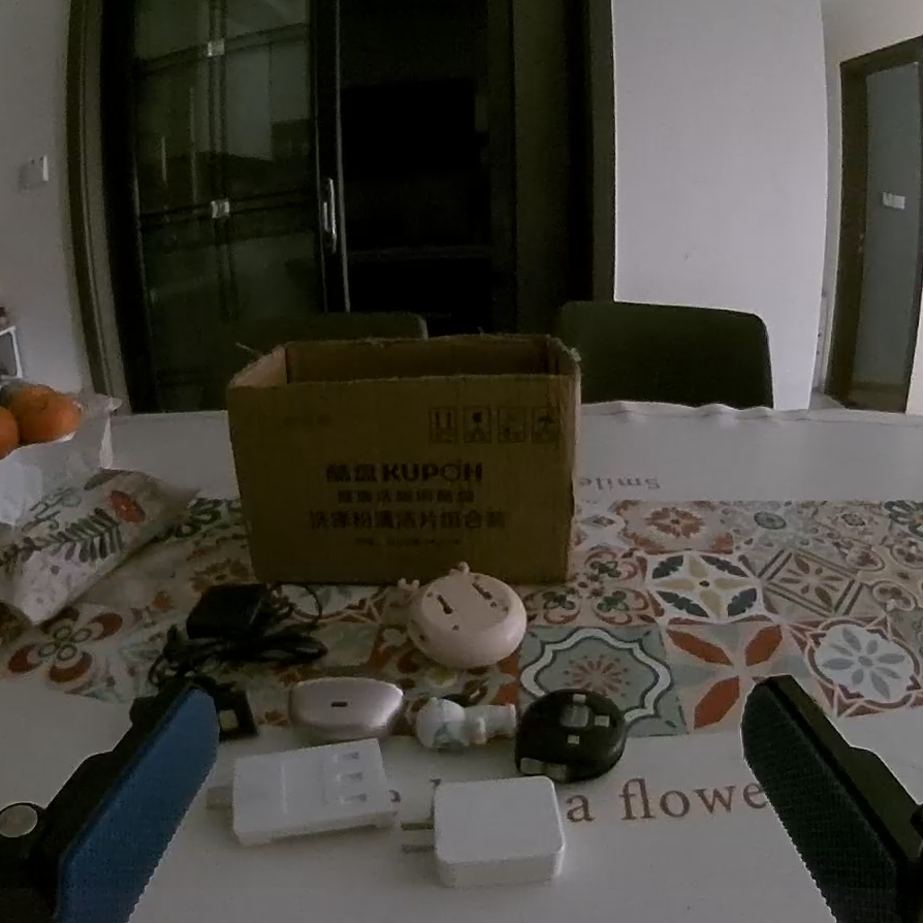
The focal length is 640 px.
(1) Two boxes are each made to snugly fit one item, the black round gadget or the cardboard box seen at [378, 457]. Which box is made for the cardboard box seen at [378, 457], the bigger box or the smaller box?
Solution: the bigger box
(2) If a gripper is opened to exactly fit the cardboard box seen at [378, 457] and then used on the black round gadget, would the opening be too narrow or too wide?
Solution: too wide
